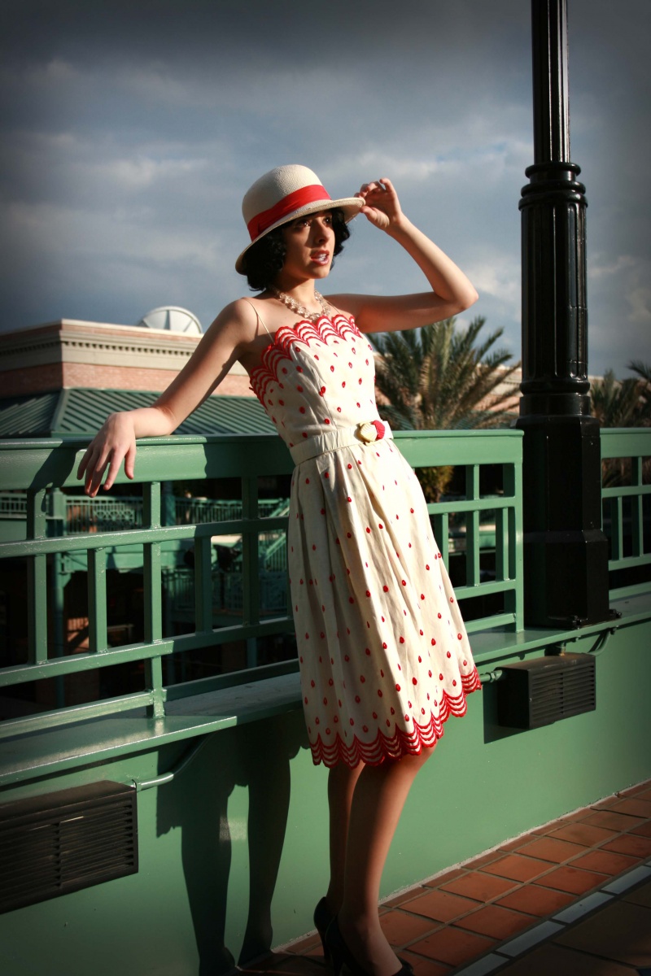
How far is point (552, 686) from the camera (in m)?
3.303
